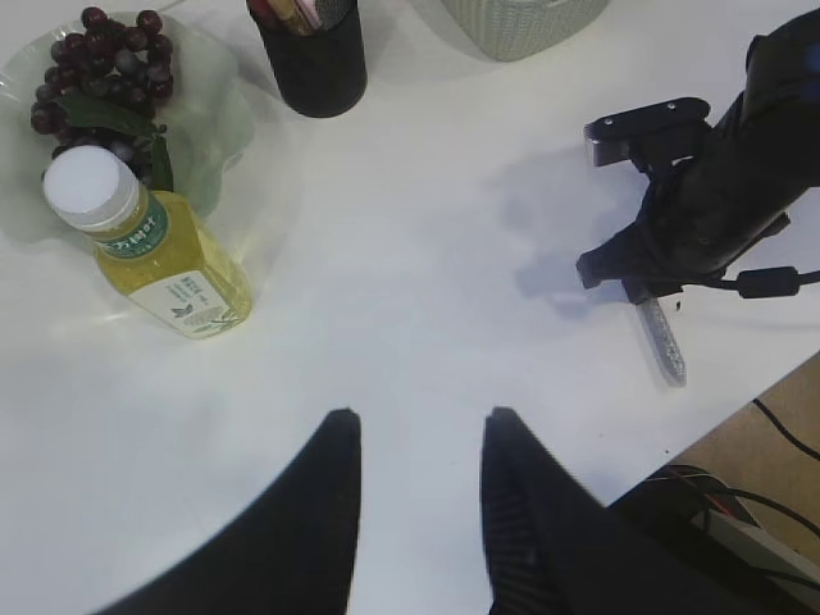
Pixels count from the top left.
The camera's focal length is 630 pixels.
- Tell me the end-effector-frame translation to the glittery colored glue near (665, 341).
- 19.0 centimeters right, 14.0 centimeters down, 33.6 centimeters forward
